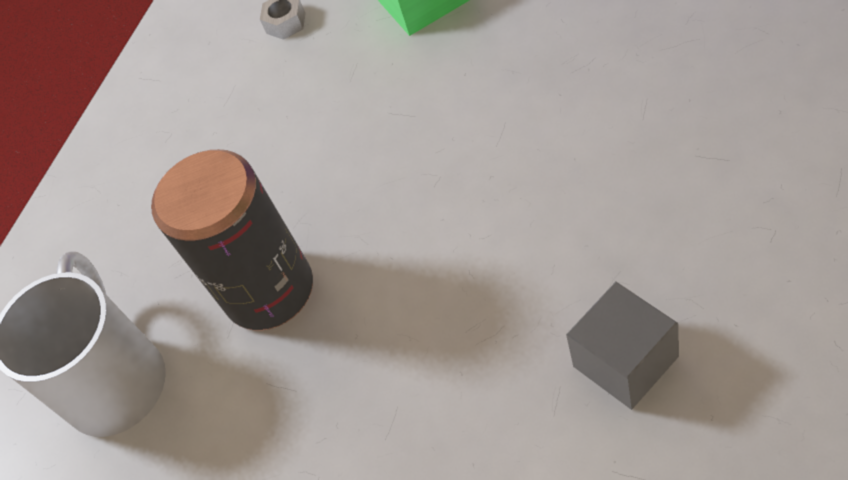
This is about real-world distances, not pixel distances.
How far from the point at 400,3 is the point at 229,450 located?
35.8 centimetres

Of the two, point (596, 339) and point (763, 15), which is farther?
point (763, 15)

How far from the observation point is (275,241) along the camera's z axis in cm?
64.2

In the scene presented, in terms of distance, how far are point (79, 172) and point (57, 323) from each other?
0.577ft

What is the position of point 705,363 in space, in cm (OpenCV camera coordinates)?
(16.8, 7.4, 61.6)

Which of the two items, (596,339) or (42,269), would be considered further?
(42,269)

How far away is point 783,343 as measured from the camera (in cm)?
61.2

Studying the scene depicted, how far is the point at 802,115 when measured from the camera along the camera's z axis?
0.70m

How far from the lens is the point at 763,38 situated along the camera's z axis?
0.74 meters

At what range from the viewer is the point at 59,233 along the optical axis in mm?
785

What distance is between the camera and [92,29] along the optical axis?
2.34 meters

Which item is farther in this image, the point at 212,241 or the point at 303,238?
the point at 303,238

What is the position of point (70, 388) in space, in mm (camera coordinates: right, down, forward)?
(-213, 90, 622)

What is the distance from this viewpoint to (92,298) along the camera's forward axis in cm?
66.8

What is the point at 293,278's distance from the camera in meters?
0.67

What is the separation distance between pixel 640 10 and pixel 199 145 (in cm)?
35.4

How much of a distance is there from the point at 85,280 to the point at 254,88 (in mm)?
246
